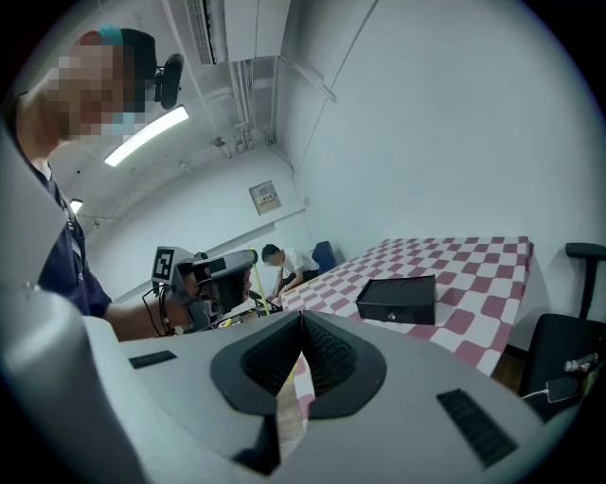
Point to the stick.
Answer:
[260, 288]

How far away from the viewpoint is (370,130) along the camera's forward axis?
80.3 centimetres

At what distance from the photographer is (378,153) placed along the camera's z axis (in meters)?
0.855

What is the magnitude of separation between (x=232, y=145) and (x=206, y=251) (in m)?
2.092

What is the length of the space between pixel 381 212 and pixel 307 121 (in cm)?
135.8

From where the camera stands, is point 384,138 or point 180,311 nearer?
point 180,311

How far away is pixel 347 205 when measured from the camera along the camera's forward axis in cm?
152.9

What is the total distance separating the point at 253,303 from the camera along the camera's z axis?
2675mm

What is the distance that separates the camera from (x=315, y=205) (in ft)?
7.686

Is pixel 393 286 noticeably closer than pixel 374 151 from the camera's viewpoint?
Yes

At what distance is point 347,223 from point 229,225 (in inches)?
82.48

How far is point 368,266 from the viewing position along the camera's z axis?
838 mm

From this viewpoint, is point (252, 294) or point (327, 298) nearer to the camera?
point (327, 298)

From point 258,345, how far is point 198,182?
3288mm

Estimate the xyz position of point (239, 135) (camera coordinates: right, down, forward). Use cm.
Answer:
(-114.6, -189.7, 210.4)

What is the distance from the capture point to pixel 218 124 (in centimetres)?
178.4

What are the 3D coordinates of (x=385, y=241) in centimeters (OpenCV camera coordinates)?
(70.6, 0.4, 112.2)

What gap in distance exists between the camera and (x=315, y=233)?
2.780 meters
